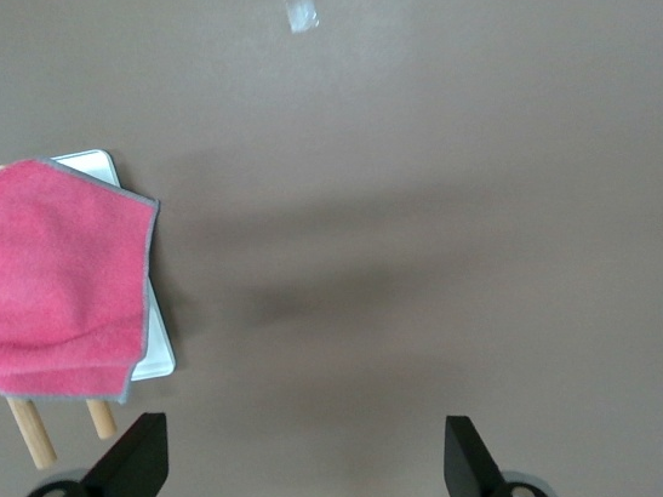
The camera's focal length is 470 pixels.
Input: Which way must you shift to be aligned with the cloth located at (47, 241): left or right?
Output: left
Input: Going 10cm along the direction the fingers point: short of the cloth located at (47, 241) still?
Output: yes
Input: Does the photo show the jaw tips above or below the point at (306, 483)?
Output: above
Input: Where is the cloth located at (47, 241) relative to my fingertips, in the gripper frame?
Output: left 21.2cm, up 4.9cm, forward 19.7cm
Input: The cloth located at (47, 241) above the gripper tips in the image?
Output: yes
